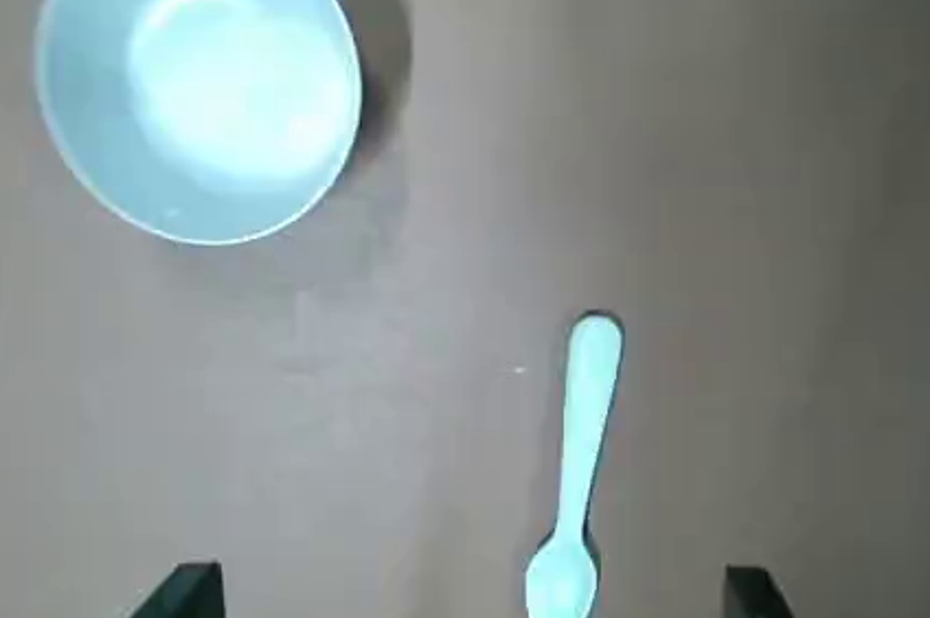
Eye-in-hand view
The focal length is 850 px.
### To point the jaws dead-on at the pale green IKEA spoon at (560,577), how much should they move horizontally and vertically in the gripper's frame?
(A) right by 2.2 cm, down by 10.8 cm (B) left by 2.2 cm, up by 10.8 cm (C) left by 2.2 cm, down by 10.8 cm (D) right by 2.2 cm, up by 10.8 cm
A

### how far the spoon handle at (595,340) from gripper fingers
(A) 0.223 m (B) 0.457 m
A

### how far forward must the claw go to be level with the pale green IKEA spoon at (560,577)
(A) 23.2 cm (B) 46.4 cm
A

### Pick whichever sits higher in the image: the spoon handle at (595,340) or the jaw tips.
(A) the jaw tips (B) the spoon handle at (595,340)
B

